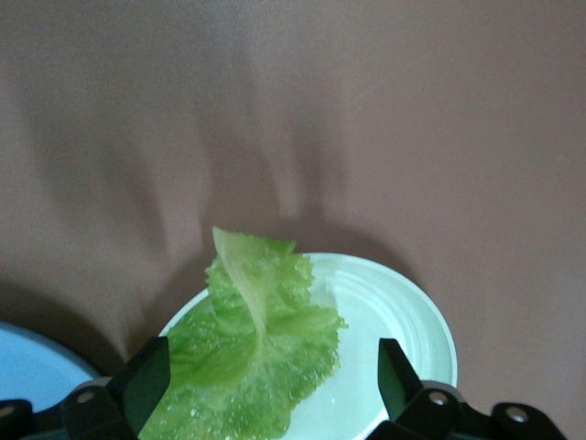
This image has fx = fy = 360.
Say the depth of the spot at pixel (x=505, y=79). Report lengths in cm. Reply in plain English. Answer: The distance from the camera to the spot at pixel (x=505, y=79) is 21.4 cm.
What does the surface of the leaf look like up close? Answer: It is crinkled and ruffled, with a pale rib running through it.
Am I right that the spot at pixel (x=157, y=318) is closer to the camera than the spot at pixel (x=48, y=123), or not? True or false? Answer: false
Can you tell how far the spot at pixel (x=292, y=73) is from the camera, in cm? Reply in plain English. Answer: The estimated depth of the spot at pixel (x=292, y=73) from the camera is 19.1 cm.
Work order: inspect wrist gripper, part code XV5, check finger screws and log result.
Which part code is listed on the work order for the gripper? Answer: XV5
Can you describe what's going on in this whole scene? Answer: A green lettuce leaf rests on a pale mint plate, with part of a blue round item visible at the left edge. Two black gripper fingers reach in from the bottom of the view. The plain greyish-brown surface behind them has soft shadows cast across it.
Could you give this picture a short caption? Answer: Lettuce leaf on a pale green plate
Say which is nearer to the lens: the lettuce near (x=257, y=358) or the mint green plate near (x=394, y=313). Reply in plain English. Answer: From the camera's viewpoint, the closer of the lettuce near (x=257, y=358) and the mint green plate near (x=394, y=313) is the lettuce.
